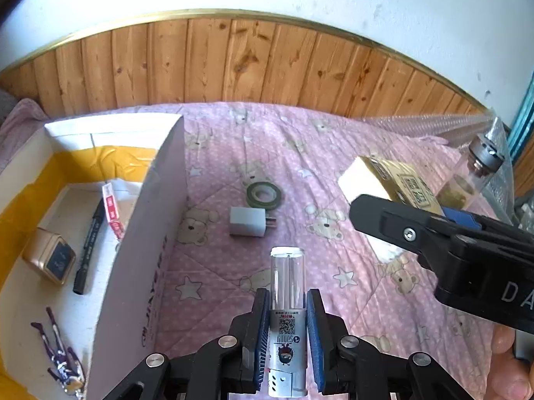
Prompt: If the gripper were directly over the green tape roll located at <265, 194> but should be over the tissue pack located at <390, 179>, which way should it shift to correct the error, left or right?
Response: right

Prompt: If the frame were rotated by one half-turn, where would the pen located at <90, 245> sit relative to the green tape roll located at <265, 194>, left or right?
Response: right

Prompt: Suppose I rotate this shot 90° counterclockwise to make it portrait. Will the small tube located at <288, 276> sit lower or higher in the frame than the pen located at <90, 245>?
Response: higher

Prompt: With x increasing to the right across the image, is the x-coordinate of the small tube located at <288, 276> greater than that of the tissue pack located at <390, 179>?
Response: no

